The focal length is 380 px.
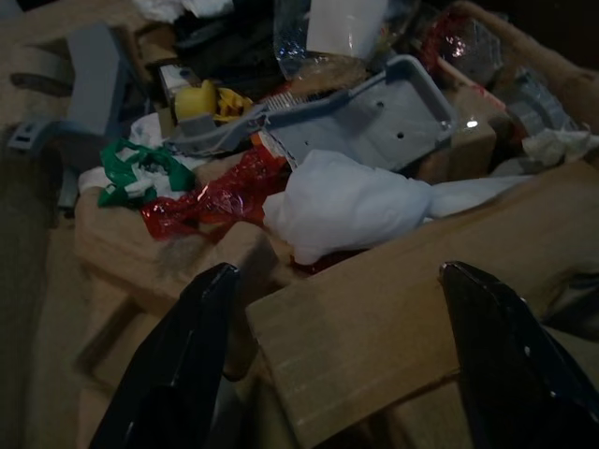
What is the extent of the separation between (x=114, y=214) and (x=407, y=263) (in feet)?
0.453

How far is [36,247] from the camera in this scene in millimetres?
187

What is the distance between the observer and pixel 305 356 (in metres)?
0.104

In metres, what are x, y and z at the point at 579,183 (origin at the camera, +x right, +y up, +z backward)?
(0.096, 0.014, -0.132)

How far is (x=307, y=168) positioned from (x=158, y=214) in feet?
0.239

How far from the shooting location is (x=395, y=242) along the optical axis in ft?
0.411

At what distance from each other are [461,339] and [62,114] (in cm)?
23.9

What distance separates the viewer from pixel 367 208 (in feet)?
0.434

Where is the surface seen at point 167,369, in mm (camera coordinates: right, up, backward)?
(-25, -26, -67)

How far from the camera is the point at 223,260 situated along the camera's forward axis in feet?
0.460

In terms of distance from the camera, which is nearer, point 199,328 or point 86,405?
point 199,328

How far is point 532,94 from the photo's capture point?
198 millimetres

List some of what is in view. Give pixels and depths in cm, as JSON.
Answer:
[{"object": "cardboard sheet", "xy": [373, 327], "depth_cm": 10.7}]

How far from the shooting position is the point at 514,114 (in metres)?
0.197

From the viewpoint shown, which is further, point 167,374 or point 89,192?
point 89,192

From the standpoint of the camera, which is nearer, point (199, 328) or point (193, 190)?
point (199, 328)

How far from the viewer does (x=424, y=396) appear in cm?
9.8

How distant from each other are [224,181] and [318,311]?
0.090 m
